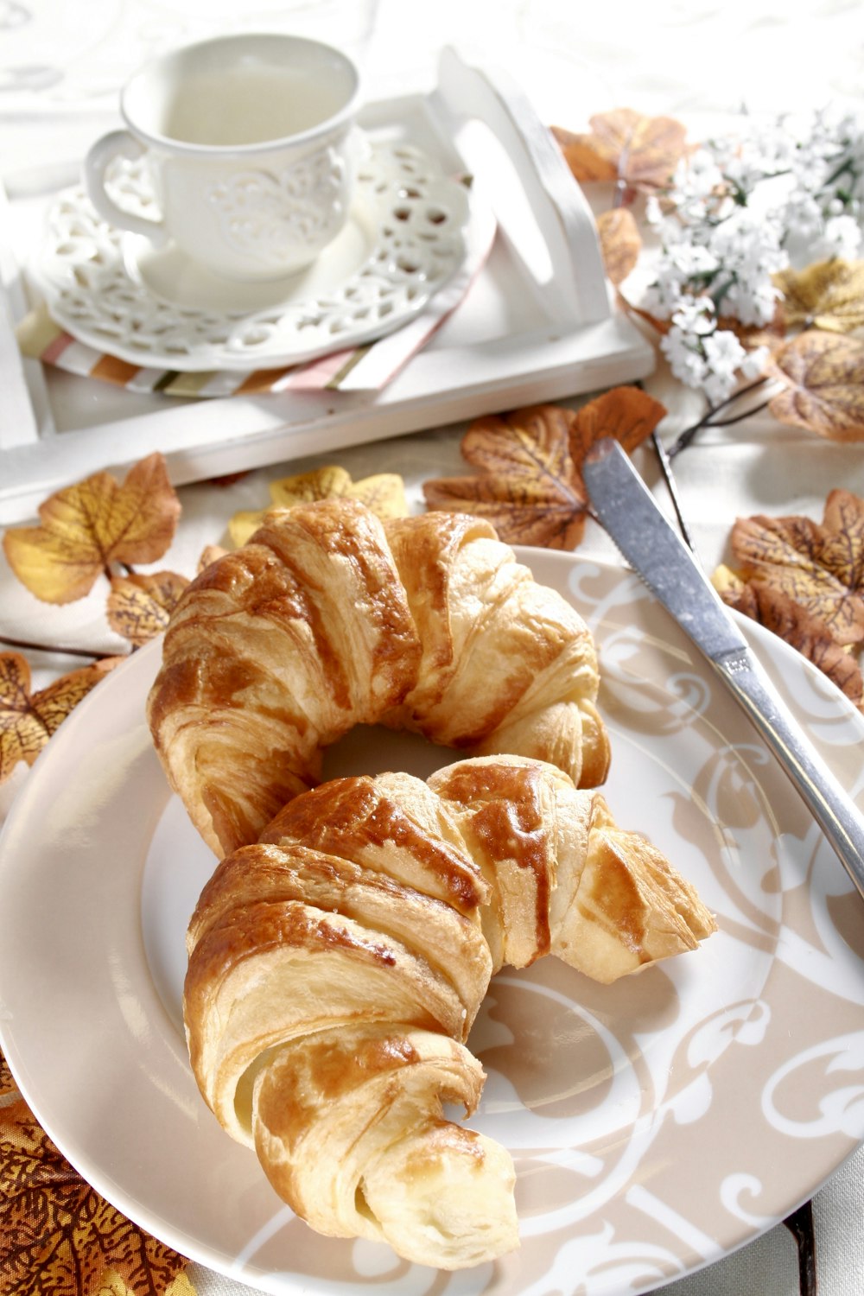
### Looking at the picture, what's the actual width of the white teacup @ (x=240, y=150) (metres)? No need to be exact.
The breadth of the white teacup @ (x=240, y=150) is about 0.09 m.

### What width must the gripper clear to close on the croissant @ (x=406, y=981) (metres)? No need to be exact.
From the image, the width of the croissant @ (x=406, y=981) is estimated at 0.12 m.

### Estimate the actual length of the white saucer @ (x=258, y=315). I need it in metres. No need to be exact.
Measured end to end, the white saucer @ (x=258, y=315) is approximately 0.15 m.

